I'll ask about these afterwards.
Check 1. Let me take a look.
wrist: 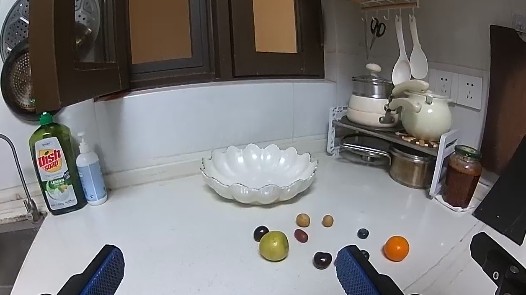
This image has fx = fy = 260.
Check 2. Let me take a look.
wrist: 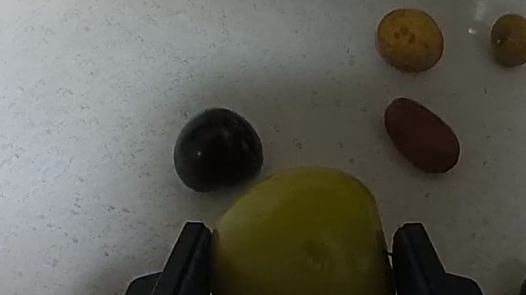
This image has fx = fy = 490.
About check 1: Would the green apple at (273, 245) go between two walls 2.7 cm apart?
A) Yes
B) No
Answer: B
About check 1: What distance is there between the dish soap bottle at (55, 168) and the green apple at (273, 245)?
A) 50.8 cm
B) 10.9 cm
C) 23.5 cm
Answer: A
